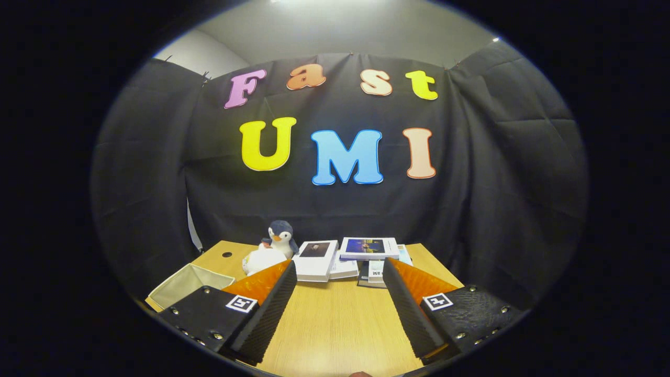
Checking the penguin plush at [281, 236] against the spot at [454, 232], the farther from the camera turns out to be the spot at [454, 232].
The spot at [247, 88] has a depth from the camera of 0.756 meters.
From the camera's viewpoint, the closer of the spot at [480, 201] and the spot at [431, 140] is the spot at [480, 201].
